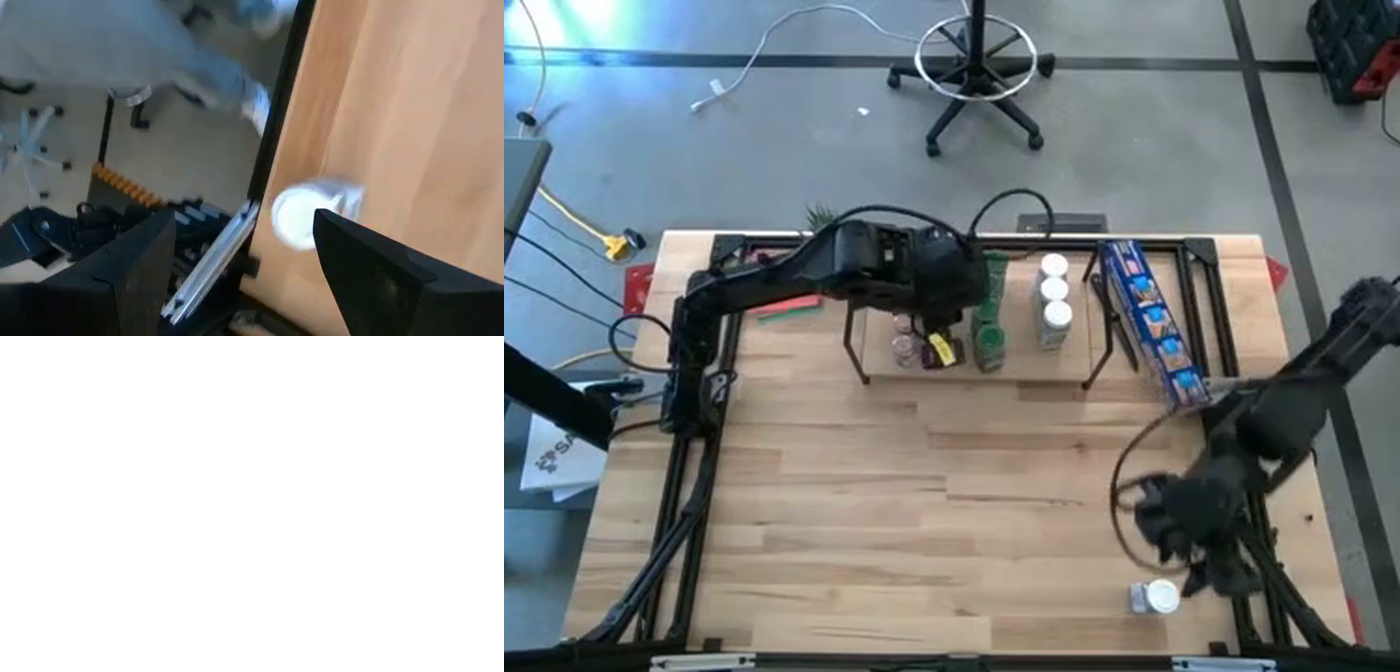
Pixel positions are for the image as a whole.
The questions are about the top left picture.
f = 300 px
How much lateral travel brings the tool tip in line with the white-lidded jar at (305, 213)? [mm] right 51 millimeters
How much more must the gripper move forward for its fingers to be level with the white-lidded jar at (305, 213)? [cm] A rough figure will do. about 9 centimeters
